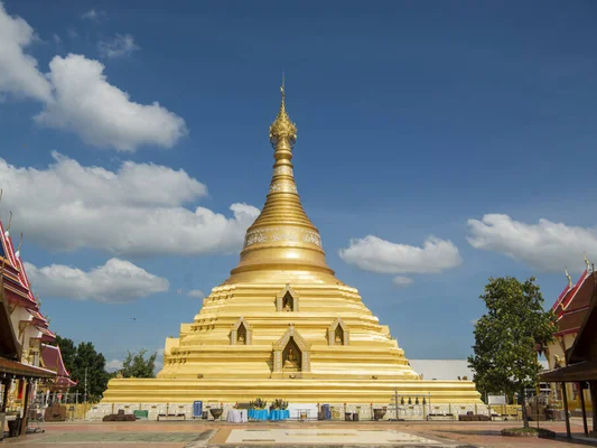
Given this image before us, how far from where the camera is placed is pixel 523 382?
20538mm

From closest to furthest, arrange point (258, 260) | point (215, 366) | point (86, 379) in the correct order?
point (215, 366) → point (258, 260) → point (86, 379)

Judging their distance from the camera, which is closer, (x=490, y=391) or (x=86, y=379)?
(x=490, y=391)

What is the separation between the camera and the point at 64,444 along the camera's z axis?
49.2 ft

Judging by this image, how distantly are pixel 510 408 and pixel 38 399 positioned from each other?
90.9ft

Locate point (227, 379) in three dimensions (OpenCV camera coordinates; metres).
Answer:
(-3.51, 7.71, 30.19)

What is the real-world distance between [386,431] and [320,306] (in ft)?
53.3

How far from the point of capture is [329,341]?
3333 cm

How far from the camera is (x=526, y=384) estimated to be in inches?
816

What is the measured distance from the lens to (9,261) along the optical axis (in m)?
31.8

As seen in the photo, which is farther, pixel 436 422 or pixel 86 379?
pixel 86 379

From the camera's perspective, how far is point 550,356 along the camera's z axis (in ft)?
126

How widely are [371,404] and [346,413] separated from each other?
7.96 feet

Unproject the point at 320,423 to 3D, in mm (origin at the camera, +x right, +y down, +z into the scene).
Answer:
(869, 7783, 23745)

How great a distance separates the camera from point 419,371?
60.2 meters

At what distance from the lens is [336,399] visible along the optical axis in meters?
29.6

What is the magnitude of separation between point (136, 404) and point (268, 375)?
6.67 meters

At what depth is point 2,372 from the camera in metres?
15.5

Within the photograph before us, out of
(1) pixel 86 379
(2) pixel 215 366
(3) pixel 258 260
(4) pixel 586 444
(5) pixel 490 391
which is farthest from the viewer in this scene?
(1) pixel 86 379

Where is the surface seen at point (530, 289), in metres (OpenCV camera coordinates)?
(8.26, 2.34, 21.92)

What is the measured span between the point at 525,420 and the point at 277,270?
20968 millimetres

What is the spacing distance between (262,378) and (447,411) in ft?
30.0

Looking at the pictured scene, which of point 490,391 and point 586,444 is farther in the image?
point 490,391
